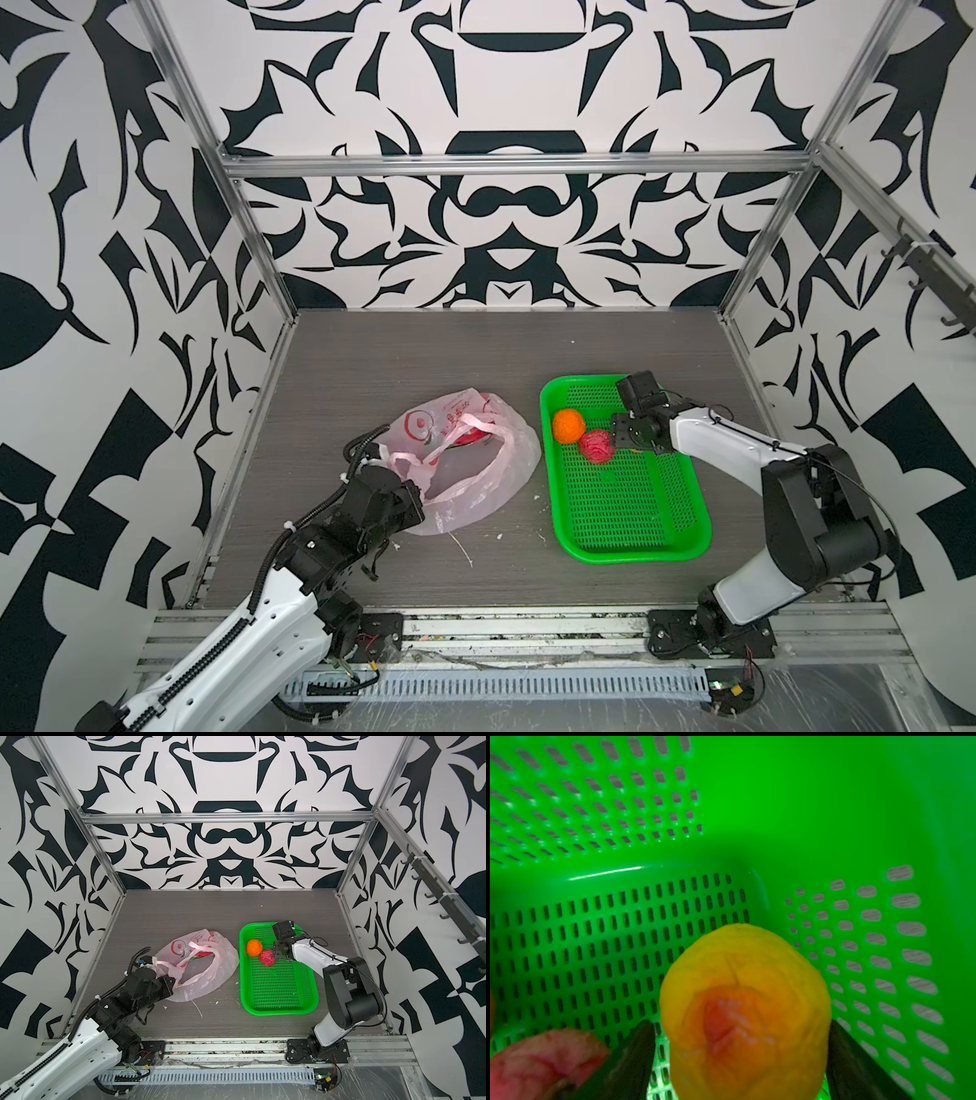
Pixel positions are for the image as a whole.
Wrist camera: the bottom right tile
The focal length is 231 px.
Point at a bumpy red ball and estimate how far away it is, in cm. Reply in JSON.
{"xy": [531, 1062], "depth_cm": 8.0}
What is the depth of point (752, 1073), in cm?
6.8
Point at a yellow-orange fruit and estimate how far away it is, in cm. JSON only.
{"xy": [746, 1005], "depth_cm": 7.2}
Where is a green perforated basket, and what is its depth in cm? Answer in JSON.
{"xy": [959, 798], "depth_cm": 4.8}
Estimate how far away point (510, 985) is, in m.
0.123
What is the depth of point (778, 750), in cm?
6.8
